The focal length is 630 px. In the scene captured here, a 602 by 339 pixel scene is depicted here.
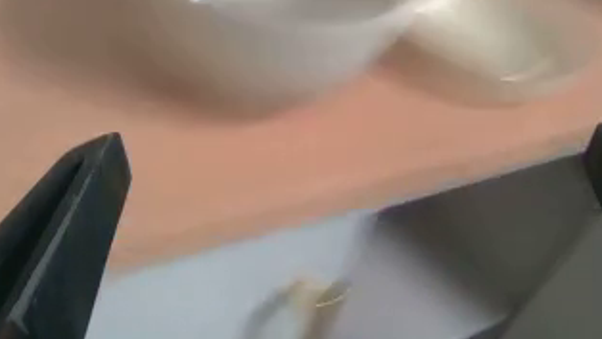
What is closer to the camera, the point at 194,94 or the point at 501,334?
the point at 194,94

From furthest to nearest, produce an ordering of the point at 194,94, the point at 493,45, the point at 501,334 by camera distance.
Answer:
the point at 501,334 > the point at 493,45 > the point at 194,94

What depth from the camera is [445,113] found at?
1.205 ft

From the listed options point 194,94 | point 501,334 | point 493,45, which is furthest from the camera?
point 501,334

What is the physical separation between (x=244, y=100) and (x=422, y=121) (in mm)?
106

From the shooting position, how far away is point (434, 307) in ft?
2.474

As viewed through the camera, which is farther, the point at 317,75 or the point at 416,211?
the point at 416,211

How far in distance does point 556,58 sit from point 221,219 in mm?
302

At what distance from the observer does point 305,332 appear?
378 millimetres

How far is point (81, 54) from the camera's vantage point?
0.320 m

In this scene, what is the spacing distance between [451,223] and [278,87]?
1.956 feet

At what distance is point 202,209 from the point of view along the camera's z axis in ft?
0.814

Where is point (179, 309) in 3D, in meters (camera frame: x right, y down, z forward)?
(-0.057, 0.066, 0.293)

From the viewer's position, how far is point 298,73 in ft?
0.901

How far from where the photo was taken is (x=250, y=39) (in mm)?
258

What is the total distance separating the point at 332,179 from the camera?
0.288 metres

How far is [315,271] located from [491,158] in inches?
4.60

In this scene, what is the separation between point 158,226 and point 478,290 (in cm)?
63.5

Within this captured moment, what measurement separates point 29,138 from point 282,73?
0.354 ft

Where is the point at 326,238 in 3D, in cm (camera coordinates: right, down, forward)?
(1.4, 3.6, 32.6)

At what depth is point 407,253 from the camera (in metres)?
0.814

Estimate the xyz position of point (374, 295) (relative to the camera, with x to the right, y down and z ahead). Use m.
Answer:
(0.089, 0.151, 0.745)

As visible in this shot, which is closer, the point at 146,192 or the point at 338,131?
the point at 146,192
